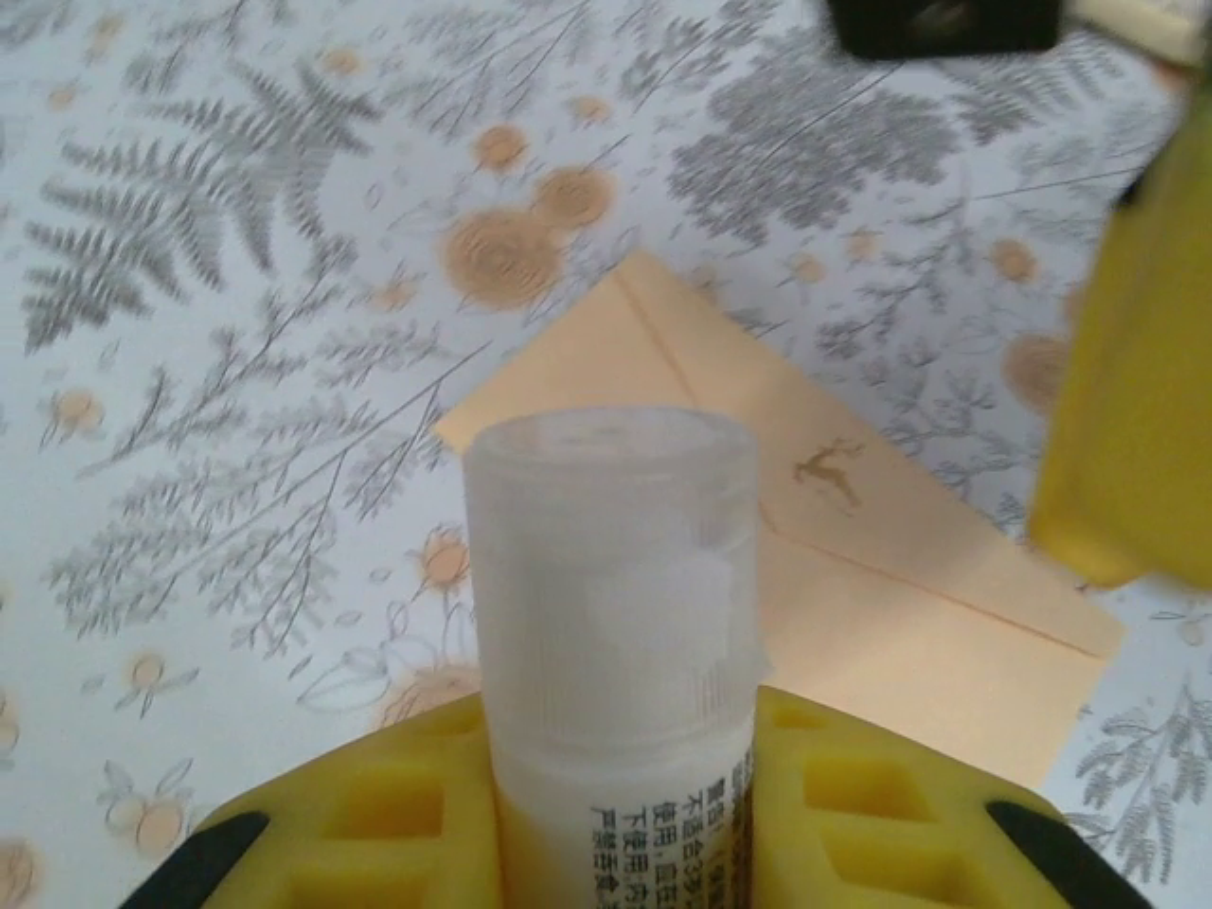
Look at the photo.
Setting something down next to the ribbed translucent cap at [612, 516] but not between the envelope at [911, 620] and the ribbed translucent cap at [612, 516], which side of the ribbed translucent cap at [612, 516] should it go, right or left? Format: JSON Answer: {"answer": "left"}
Advising a photographer using on-camera flash on two matching objects: which risks being overexposed, the envelope at [911, 620] or the ribbed translucent cap at [612, 516]? Format: JSON Answer: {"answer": "the ribbed translucent cap"}
To reach the envelope at [911, 620] starting at the ribbed translucent cap at [612, 516], which would be the wrong way to move in the image, right or left? Format: JSON Answer: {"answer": "left"}
